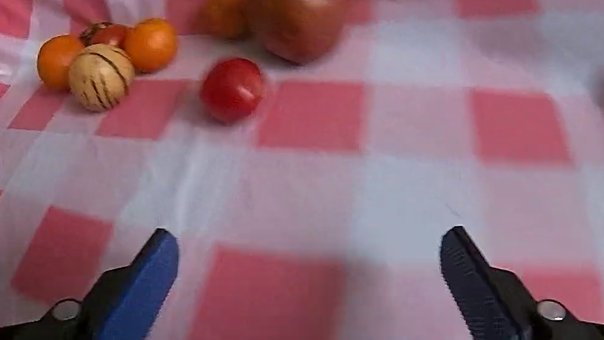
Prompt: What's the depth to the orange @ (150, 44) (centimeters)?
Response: 23.9 centimeters.

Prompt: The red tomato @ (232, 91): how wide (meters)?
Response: 0.035 meters.

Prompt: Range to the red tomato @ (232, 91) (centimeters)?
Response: 19.2 centimeters.

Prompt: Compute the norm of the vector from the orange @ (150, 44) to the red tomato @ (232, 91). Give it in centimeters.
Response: 9.3 centimeters.

